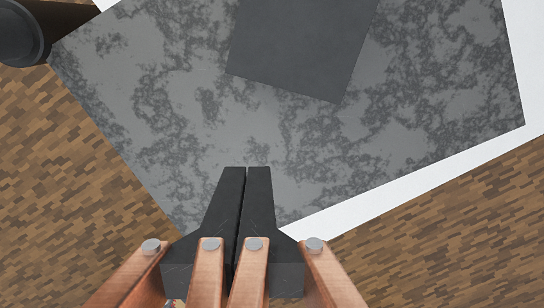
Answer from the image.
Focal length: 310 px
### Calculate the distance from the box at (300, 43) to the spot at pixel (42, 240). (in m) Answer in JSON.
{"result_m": 1.768}

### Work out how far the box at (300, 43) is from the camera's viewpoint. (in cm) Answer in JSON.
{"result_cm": 38.4}

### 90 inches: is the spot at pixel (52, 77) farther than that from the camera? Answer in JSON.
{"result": false}

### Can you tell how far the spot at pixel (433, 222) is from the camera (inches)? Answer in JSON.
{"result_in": 58.9}

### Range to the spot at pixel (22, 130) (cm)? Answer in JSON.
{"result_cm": 131.7}

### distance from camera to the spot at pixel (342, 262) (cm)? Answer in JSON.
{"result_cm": 159.9}

